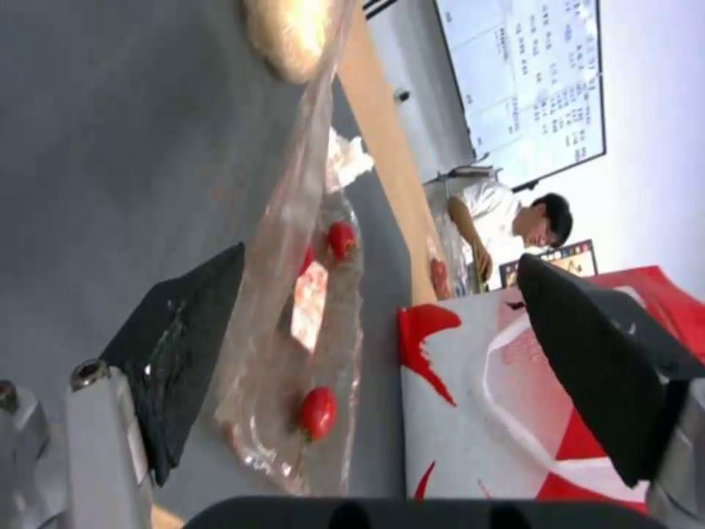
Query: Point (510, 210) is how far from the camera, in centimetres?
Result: 217.8 cm
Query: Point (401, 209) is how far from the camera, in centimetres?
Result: 60.1 cm
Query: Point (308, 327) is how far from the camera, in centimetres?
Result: 24.5 cm
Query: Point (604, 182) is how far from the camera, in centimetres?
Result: 284.1 cm
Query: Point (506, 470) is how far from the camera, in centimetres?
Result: 29.6 cm
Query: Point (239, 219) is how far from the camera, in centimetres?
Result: 22.4 cm
